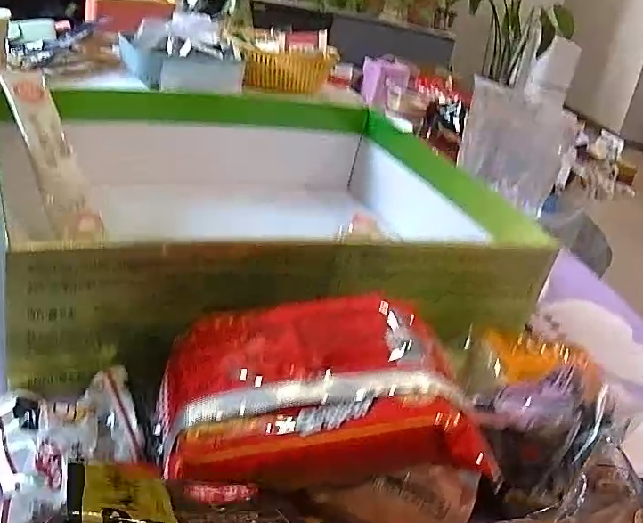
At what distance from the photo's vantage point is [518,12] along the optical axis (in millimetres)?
3053

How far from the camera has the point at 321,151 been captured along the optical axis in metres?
0.493

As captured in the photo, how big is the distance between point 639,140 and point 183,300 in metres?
4.688

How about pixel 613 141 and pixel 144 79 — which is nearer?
pixel 144 79

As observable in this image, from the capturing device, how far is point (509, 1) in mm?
3137

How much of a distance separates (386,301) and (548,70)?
3273 mm

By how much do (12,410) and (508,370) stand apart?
208 millimetres

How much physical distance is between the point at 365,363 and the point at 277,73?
970 millimetres

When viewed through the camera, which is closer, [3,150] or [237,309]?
[237,309]

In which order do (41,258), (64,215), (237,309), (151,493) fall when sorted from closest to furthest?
(151,493) → (41,258) → (237,309) → (64,215)

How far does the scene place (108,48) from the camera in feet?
3.567

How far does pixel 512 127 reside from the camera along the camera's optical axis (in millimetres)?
496

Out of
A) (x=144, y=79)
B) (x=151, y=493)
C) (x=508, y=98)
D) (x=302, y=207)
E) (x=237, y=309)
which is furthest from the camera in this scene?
(x=144, y=79)

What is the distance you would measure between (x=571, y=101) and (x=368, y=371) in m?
4.401

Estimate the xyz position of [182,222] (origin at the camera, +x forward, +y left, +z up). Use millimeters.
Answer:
(402, 84, 25)

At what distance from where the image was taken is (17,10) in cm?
208.9

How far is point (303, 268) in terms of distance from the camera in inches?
10.63

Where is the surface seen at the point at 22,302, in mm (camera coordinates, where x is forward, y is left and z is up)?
(220, 105, -13)

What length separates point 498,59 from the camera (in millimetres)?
3209

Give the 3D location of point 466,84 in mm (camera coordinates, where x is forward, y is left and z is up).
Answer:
(3242, -745, 898)

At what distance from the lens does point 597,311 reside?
1.512 feet

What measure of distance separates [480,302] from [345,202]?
18.6cm
